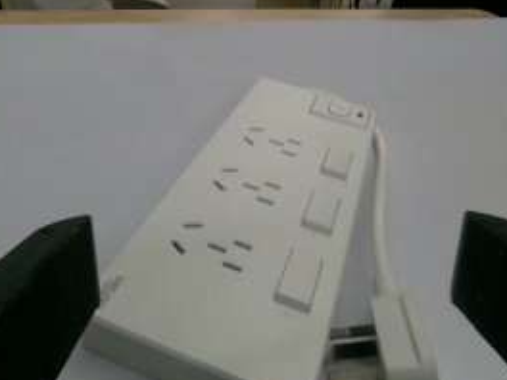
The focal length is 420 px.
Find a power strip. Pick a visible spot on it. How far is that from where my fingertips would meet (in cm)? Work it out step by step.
Where the fingertips would meet: at (268, 233), depth ≈ 11.2 cm
Power strip: at (212, 319), depth ≈ 14.7 cm
Ahead = object depth - fingertip depth = 14.7 - 11.2 = 3.5 cm
Right of the fingertips ≈ -1.7 cm
Down from the fingertips ≈ 3.3 cm
Straight-line distance = √(ahead² + right² + down²) = √(3.5² + (-1.7)² + 3.3²) = 5.1 cm
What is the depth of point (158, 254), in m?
0.165
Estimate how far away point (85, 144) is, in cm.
24.8
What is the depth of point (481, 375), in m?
0.169
